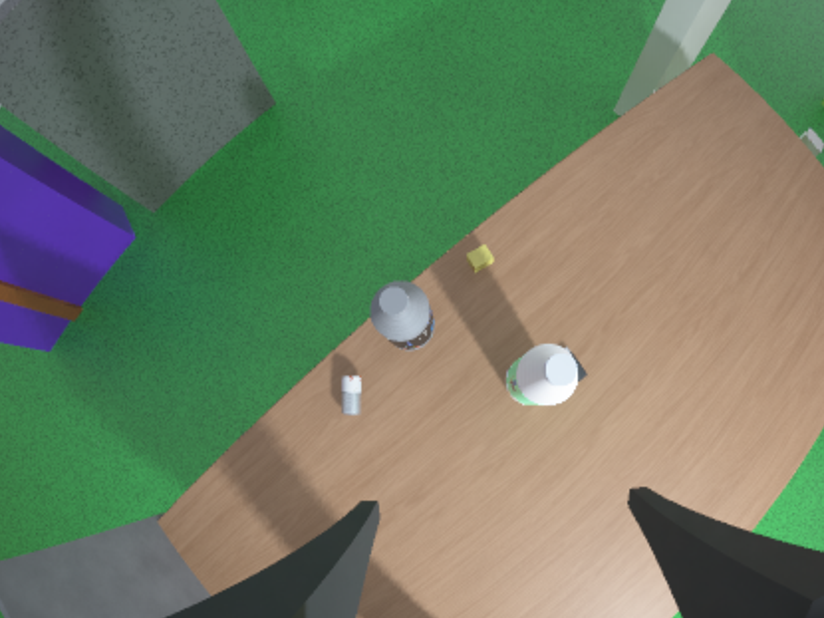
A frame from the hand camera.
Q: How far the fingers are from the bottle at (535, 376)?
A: 304 mm.
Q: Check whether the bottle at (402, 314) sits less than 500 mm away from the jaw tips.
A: Yes.
